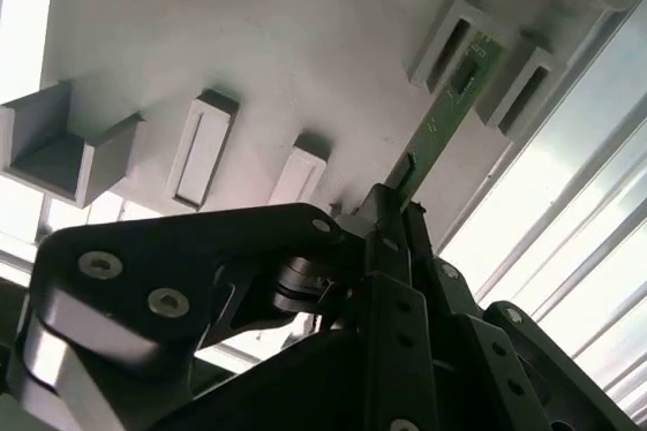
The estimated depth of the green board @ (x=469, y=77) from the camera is 6.3 inches.
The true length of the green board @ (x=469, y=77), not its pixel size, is 2.3 inches.
